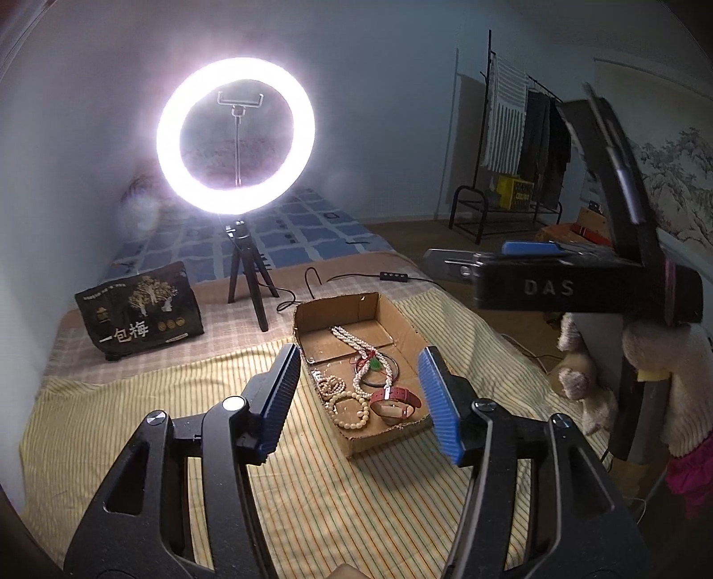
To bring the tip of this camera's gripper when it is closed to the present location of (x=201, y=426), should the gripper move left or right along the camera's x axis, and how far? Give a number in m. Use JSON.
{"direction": "left", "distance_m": 0.049}

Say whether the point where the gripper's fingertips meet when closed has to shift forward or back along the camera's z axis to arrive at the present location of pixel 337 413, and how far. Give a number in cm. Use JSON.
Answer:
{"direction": "forward", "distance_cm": 21.0}

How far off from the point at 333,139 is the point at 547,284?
5.945 ft

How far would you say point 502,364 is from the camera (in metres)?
0.44

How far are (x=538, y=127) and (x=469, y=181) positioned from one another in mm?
855

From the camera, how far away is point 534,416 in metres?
0.33

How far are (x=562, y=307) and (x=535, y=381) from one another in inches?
16.66

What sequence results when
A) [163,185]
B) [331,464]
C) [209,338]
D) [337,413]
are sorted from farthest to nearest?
1. [163,185]
2. [209,338]
3. [337,413]
4. [331,464]

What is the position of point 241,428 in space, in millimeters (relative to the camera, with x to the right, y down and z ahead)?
(-37, 48, 74)

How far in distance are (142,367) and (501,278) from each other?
52.7 cm

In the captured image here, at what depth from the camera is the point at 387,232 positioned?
1.94 metres

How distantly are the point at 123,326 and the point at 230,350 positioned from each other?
214 mm

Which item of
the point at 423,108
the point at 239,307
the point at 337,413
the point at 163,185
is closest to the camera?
the point at 337,413

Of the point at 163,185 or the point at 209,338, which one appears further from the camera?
the point at 163,185

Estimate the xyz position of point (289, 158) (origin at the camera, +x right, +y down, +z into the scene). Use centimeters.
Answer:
(-11.1, -20.3, 41.5)

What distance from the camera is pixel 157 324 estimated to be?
1.286 feet

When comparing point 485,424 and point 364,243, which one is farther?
point 364,243

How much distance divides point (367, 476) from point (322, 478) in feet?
0.17

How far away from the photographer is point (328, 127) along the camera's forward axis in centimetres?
157.5

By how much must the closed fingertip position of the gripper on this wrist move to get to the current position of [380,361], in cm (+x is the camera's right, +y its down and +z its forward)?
(3.9, 9.6, 30.2)

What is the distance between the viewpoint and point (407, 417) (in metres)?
0.33

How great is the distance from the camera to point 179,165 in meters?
0.33

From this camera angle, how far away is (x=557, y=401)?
1.151ft

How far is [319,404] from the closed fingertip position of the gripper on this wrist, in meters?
0.27

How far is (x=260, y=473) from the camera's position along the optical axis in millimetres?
256

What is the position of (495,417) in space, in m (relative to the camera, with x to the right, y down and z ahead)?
(0.045, 0.044, 0.073)
